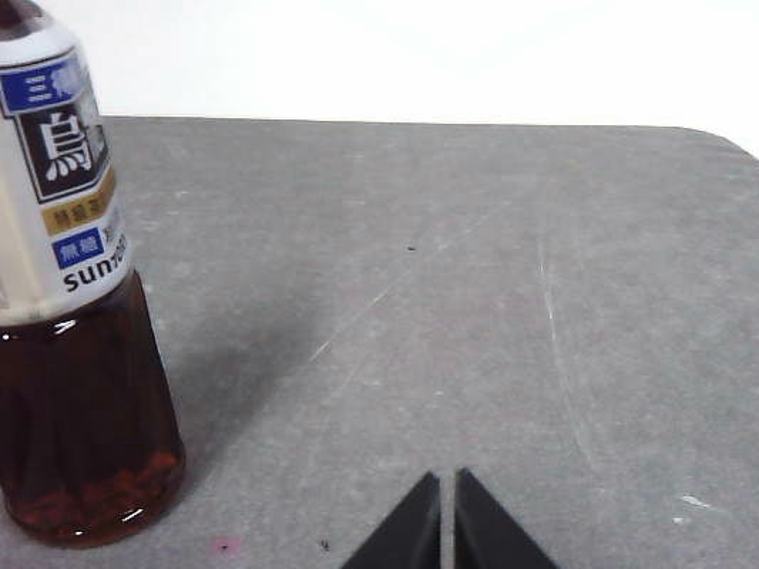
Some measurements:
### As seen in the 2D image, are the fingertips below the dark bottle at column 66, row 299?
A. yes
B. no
A.

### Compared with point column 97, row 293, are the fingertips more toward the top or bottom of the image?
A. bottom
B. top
A.

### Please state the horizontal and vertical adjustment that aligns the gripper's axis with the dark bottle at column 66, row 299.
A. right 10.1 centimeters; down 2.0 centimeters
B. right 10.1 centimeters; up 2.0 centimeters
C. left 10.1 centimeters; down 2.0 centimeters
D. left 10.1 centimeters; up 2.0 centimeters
D.

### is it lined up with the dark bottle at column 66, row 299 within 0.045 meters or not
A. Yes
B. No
B.

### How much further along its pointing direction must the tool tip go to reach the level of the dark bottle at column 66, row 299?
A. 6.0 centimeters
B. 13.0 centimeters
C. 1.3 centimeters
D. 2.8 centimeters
A.

